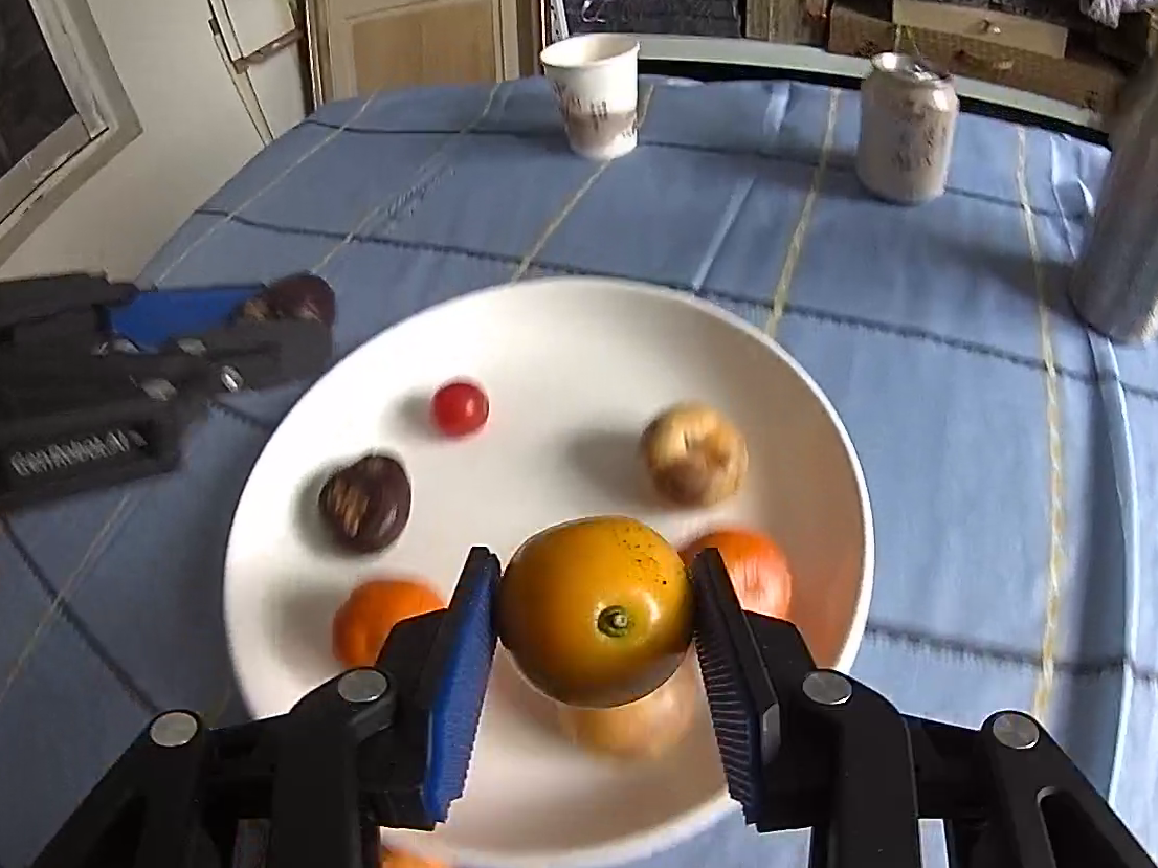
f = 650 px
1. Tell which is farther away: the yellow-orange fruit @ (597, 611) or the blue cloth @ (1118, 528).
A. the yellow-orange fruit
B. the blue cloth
B. the blue cloth
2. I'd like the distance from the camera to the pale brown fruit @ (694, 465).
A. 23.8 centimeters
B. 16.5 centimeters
A. 23.8 centimeters
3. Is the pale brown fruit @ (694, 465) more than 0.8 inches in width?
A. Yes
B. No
A. Yes
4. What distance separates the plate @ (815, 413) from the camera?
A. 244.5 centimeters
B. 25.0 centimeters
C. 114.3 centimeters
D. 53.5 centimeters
B. 25.0 centimeters
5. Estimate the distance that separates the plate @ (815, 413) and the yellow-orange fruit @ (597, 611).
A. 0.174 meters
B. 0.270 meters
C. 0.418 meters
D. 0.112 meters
A. 0.174 meters
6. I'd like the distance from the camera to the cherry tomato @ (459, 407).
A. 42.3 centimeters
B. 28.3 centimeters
B. 28.3 centimeters
